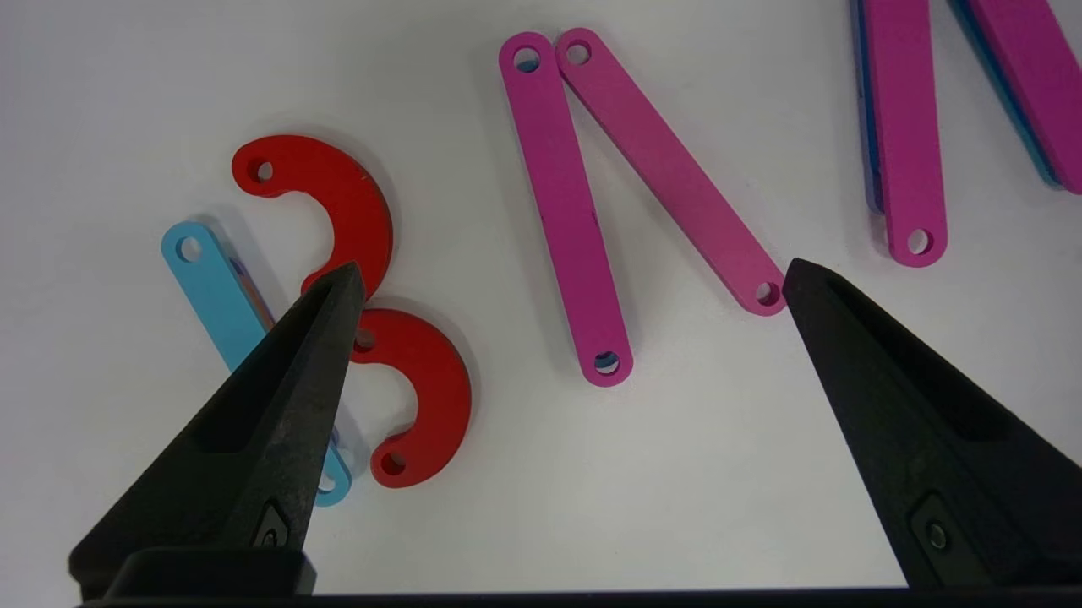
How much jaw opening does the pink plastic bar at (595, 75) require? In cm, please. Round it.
2
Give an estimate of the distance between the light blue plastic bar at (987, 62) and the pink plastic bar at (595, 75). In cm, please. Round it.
14
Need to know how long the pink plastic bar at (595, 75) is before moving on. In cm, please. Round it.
13
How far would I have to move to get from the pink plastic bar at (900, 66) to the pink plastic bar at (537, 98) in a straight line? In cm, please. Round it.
13
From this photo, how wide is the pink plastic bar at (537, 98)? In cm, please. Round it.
2
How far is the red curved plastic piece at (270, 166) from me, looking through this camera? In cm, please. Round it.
21
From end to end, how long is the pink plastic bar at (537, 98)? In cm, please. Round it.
13
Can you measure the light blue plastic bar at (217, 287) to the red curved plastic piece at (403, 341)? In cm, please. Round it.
7
